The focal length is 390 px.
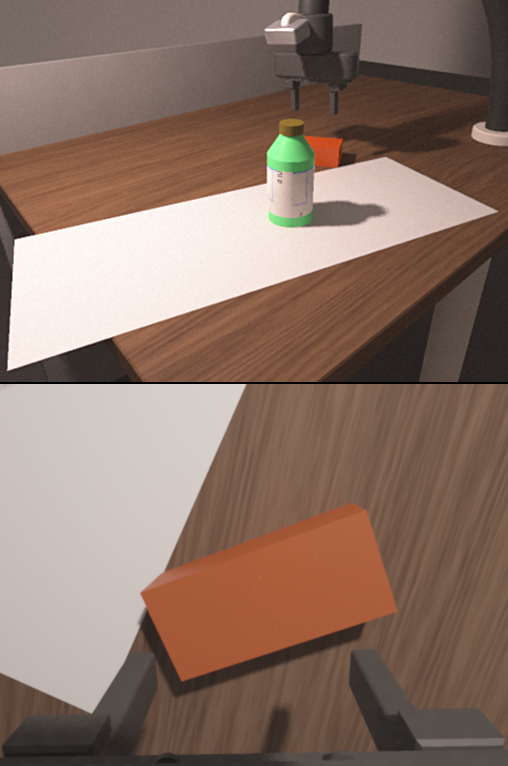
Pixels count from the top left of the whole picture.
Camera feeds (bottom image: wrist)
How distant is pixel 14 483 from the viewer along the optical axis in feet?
0.690

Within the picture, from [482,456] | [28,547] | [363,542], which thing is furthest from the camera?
[28,547]

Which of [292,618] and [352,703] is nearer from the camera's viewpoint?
[292,618]

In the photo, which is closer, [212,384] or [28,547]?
[212,384]

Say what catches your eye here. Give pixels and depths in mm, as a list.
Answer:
- block (270,592): 181 mm

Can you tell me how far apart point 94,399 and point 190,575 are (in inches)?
4.07

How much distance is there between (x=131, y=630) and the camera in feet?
0.754

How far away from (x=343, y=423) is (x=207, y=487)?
7.6cm

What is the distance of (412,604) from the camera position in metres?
0.216

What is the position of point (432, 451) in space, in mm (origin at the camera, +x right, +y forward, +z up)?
(89, 194, 61)

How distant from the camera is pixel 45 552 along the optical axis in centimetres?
22.0

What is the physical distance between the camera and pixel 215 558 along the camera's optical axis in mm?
198

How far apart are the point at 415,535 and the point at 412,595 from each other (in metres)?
0.034

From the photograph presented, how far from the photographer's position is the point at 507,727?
0.233 metres

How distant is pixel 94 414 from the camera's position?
7.82 inches

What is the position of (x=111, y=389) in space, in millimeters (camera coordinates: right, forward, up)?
(-71, 195, 92)

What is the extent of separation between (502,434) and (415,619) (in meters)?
0.102

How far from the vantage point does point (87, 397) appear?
196mm
